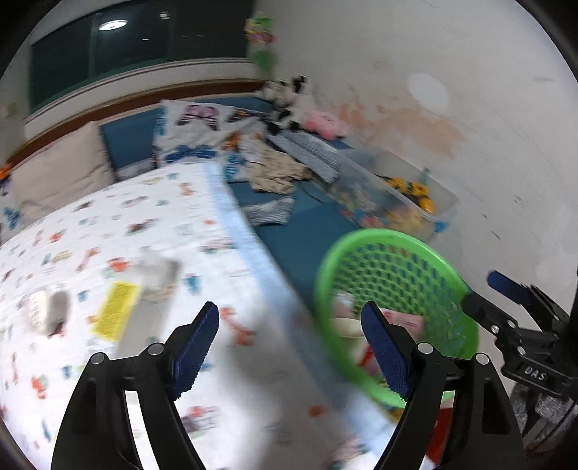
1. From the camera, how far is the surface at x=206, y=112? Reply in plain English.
It's 89.9 centimetres away.
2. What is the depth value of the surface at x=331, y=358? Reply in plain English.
Estimated at 19.8 centimetres.
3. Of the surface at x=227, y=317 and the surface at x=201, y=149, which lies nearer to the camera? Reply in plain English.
The surface at x=227, y=317 is closer to the camera.
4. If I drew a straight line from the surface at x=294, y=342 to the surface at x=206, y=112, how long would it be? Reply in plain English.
That's roughly 110.0 centimetres.
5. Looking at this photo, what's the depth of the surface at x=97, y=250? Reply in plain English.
I'd say 24.9 centimetres.
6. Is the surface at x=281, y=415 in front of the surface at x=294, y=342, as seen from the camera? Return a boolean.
true
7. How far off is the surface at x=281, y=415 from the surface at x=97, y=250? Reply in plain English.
The distance is about 33.5 centimetres.
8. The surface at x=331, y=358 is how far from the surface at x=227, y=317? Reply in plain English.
I'd say 11.5 centimetres.
